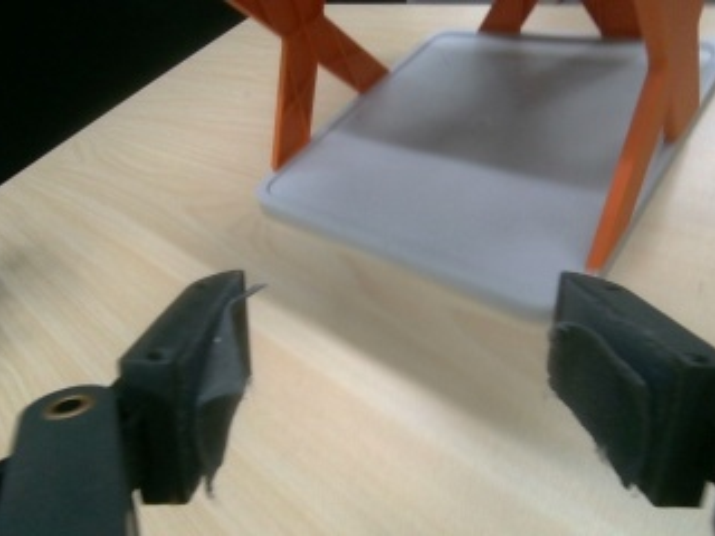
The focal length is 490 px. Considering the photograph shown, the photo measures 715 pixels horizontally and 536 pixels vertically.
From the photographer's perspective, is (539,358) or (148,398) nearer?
(148,398)

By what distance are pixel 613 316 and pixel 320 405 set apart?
0.594 ft

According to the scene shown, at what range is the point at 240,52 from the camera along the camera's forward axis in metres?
0.586

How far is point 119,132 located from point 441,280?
426 mm

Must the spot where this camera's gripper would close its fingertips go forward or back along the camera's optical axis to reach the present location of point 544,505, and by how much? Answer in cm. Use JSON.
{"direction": "forward", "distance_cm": 7.3}

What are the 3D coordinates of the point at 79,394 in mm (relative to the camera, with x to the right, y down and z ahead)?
(-38, 17, 66)

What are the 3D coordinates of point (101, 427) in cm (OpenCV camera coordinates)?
(-3.2, 2.0, 6.0)

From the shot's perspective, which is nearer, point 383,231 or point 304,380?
point 304,380

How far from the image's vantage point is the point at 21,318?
354 mm

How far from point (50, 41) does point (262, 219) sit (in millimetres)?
496

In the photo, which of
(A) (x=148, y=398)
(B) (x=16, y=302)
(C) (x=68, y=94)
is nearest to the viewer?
(A) (x=148, y=398)

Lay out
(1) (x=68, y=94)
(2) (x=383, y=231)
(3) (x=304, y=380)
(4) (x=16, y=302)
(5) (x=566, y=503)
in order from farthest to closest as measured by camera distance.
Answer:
(1) (x=68, y=94) > (4) (x=16, y=302) > (2) (x=383, y=231) > (3) (x=304, y=380) > (5) (x=566, y=503)

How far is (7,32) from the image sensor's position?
586 mm

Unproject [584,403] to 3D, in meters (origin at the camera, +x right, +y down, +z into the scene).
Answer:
(0.041, 0.024, 0.087)

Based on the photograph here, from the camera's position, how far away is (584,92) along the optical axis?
332 mm

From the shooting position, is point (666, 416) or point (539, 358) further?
point (539, 358)

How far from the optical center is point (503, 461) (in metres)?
0.200

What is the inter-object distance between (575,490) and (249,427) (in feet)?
0.489

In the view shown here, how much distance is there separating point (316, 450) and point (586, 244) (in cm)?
16.8

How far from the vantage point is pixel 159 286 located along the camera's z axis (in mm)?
334

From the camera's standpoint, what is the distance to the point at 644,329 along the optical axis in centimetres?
7.3

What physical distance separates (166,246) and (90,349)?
0.091 metres

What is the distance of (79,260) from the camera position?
15.07 inches

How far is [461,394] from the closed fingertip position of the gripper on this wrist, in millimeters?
129

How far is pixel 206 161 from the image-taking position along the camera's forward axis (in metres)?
0.430

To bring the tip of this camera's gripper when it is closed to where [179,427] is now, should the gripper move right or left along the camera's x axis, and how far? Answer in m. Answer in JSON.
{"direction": "left", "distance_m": 0.033}

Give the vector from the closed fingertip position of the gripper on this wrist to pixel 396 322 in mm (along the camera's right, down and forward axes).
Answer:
(13, 23, 147)
